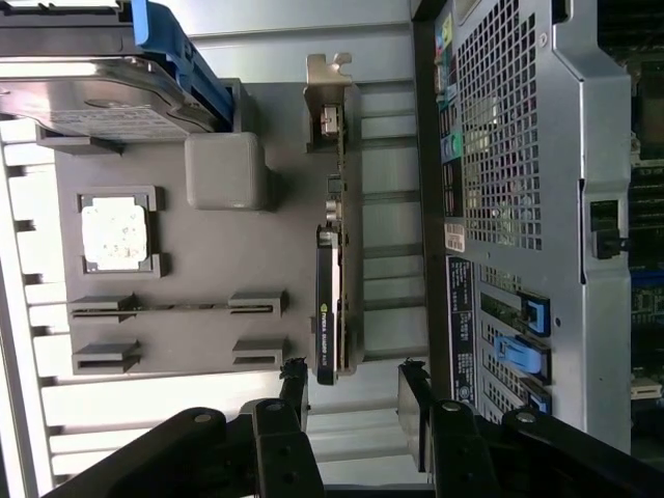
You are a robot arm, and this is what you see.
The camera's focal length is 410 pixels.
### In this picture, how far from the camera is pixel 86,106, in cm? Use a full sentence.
From where the picture was taken, pixel 86,106 is about 18.4 centimeters away.

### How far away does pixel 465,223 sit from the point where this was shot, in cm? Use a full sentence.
Pixel 465,223 lies at roughly 24.8 centimeters from the camera.

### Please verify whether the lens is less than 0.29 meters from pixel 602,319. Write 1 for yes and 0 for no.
1

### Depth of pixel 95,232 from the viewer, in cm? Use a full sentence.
Looking through the camera, pixel 95,232 is about 27.8 centimeters away.

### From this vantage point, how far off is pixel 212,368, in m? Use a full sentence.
Pixel 212,368 sits 0.304 meters from the camera.

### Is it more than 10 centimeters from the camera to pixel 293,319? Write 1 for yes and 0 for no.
1

